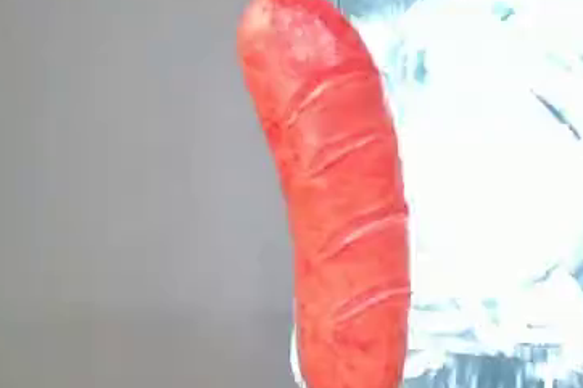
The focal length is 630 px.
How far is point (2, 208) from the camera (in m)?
0.376
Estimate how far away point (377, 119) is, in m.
0.125
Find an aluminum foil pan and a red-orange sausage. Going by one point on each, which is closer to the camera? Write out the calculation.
Aluminum foil pan: pixel (512, 4), depth ≈ 29.0 cm
Red-orange sausage: pixel (311, 76), depth ≈ 12.0 cm
Comparison: 12.0 < 29.0
Closer to the camera: red-orange sausage
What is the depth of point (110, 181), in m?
0.357
